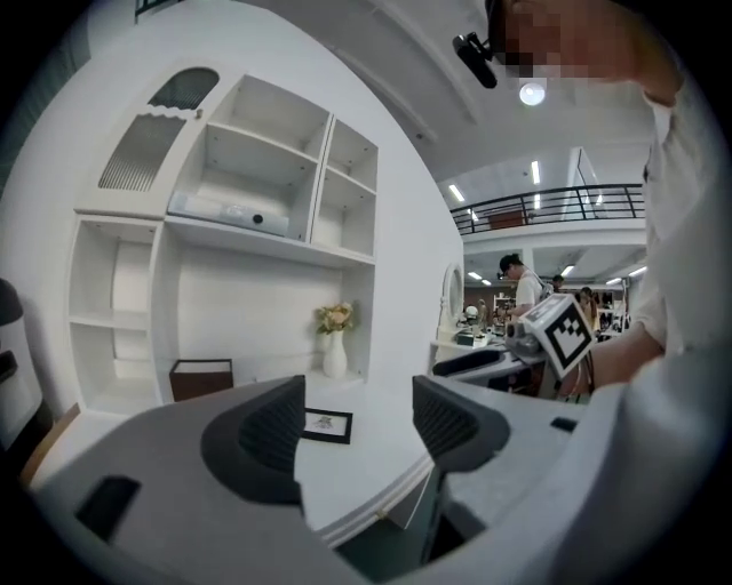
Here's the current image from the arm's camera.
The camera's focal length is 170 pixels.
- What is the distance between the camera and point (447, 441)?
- The z-distance from the camera to point (447, 441) is 5.8cm.
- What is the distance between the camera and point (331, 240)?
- The z-distance from the camera to point (331, 240) is 83.9cm.
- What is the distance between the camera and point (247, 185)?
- The z-distance from the camera to point (247, 185) is 55.5cm.
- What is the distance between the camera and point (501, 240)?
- The z-distance from the camera to point (501, 240) is 331.2cm.
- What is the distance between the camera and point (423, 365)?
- The z-distance from the camera to point (423, 365) is 144.6cm.
